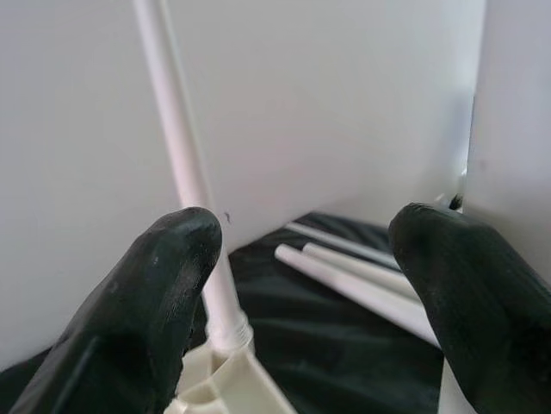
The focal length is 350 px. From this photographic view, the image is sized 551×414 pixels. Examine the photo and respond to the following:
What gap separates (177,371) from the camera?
71 mm

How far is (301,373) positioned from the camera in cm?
38.5

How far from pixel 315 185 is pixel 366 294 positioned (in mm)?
389

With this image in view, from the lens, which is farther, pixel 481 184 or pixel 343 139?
pixel 343 139

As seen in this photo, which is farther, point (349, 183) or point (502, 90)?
point (349, 183)

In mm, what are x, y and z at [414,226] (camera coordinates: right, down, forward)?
(36, 5, 91)

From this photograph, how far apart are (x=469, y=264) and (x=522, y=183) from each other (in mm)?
22

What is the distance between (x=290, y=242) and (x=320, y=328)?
0.888 ft

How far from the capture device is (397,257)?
10.1 centimetres

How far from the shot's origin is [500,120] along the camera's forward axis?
0.077 meters

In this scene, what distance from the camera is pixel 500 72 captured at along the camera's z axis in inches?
3.03

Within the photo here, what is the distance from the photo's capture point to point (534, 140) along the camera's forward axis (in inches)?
2.81

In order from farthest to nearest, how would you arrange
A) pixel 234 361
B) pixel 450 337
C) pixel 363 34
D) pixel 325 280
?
1. pixel 363 34
2. pixel 325 280
3. pixel 234 361
4. pixel 450 337

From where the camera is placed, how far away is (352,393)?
35.6 cm

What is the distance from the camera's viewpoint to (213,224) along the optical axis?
9.7cm

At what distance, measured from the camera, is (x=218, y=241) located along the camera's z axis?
9.9 centimetres

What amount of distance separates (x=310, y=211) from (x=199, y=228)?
2.417 feet

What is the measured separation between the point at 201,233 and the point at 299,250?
1.885 ft

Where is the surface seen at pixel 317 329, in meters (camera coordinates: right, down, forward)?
(0.051, 0.156, 0.446)

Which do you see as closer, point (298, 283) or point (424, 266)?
point (424, 266)

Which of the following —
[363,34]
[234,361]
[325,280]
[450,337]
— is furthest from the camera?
[363,34]

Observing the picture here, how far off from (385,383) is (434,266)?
0.340 meters

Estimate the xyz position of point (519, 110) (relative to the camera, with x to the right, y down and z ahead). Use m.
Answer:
(0.051, -0.021, 0.073)
